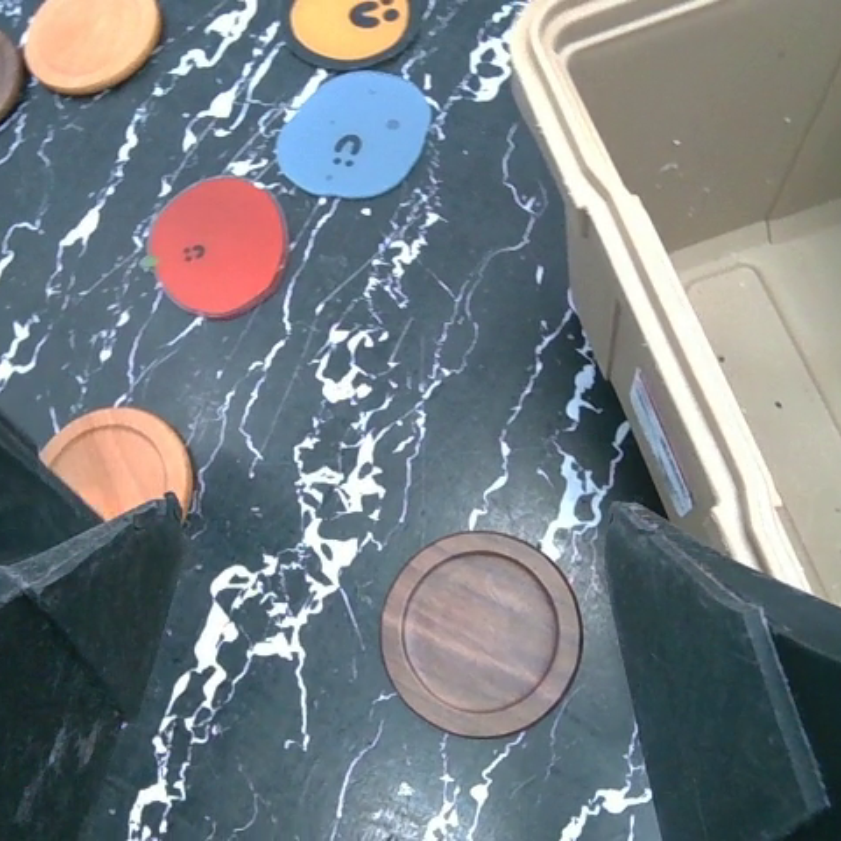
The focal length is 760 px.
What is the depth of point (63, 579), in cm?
10.0
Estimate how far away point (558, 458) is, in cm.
36.0
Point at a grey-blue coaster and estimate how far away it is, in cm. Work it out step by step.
Position in the image: (354, 134)
Edge pixels: (304, 190), (410, 84)
Span in the image = sqrt((410 - 304)**2 + (190 - 84)**2) = 150 px
Physical span ~ 8.8 cm
Depth = focal length * physical span / span in the image = 760 * 8.8 / 150 = 44.6 cm
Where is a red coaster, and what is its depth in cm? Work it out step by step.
Position in the image: (218, 246)
Edge pixels: (154, 271), (284, 224)
Span in the image = sqrt((284 - 154)**2 + (271 - 224)**2) = 138 px
Physical span ~ 7.8 cm
Depth = focal length * physical span / span in the image = 760 * 7.8 / 138 = 43.0 cm
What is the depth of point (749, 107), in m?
0.280
